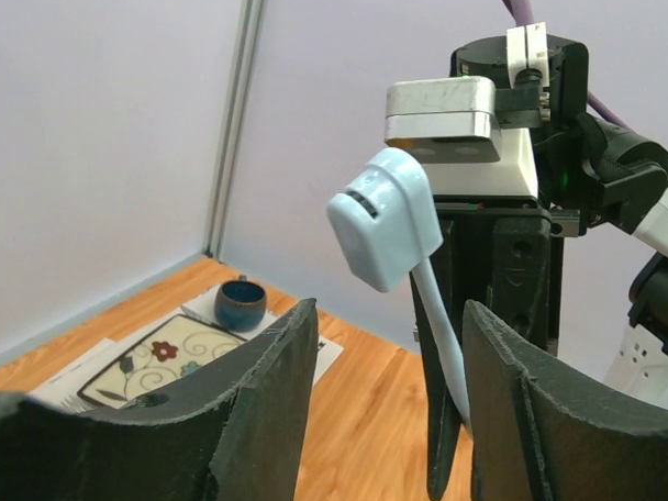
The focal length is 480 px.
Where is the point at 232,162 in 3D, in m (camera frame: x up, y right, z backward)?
(0.178, -0.201, -0.991)

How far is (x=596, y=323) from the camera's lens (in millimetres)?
816

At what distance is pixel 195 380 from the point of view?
8.8cm

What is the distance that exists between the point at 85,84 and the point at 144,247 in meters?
0.317

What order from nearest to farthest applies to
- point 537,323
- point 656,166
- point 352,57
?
point 537,323, point 656,166, point 352,57

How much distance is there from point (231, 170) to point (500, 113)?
34.59 inches

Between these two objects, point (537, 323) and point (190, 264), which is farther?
point (190, 264)

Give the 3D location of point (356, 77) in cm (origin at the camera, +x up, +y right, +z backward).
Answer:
(30.7, 4.2, -84.6)

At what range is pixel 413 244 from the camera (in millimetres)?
108

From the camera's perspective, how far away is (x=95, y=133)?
0.692 m

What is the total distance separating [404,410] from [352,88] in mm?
565

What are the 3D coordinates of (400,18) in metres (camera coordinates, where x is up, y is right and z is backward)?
(0.388, 0.112, -0.784)

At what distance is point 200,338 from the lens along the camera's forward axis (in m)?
0.779

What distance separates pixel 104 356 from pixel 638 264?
85.4 cm

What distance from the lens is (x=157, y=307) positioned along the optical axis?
2.782 ft

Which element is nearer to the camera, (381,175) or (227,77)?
(381,175)

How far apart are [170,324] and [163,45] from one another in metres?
0.423

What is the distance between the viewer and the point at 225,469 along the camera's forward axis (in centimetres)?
6.5

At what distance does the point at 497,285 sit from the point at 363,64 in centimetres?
72.6

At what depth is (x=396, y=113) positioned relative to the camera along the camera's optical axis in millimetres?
178

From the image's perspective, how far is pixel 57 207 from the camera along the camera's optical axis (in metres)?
0.683

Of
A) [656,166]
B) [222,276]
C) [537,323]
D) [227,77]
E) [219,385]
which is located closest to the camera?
[219,385]

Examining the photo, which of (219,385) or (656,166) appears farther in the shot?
(656,166)
